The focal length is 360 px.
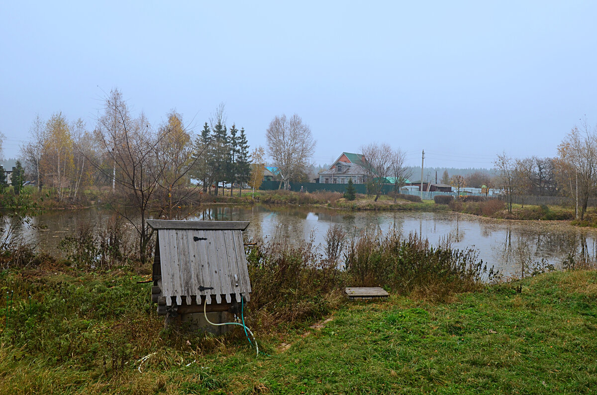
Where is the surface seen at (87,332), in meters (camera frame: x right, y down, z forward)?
(-2.61, 1.67, 4.47)

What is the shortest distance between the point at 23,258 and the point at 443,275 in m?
9.37

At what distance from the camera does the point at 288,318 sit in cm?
571

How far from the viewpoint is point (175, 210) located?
10961 mm

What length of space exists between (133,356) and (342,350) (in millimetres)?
2414

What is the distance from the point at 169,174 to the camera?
1357 centimetres

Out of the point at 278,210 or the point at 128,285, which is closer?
the point at 128,285

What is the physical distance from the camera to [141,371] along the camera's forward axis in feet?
12.1

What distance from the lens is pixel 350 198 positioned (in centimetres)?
4078

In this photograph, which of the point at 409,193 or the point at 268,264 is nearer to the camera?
the point at 268,264

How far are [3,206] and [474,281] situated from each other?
1104cm

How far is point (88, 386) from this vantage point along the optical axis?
3.33 meters

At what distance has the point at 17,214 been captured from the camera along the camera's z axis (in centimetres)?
797

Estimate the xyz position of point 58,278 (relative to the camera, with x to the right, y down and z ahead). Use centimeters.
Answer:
(-446, 151, 673)

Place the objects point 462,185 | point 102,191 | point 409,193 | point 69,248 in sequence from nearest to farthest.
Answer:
point 69,248 < point 102,191 < point 409,193 < point 462,185

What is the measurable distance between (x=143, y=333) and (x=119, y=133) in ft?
32.3

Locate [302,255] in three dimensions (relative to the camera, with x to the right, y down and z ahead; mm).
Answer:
(102, 1407, 8750)

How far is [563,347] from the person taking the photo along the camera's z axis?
14.3ft

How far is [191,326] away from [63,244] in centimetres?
673

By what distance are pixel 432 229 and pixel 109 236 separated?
18.2 meters

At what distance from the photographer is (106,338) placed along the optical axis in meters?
4.40

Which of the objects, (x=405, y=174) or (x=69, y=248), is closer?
(x=69, y=248)

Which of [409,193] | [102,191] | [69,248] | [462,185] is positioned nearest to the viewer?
[69,248]
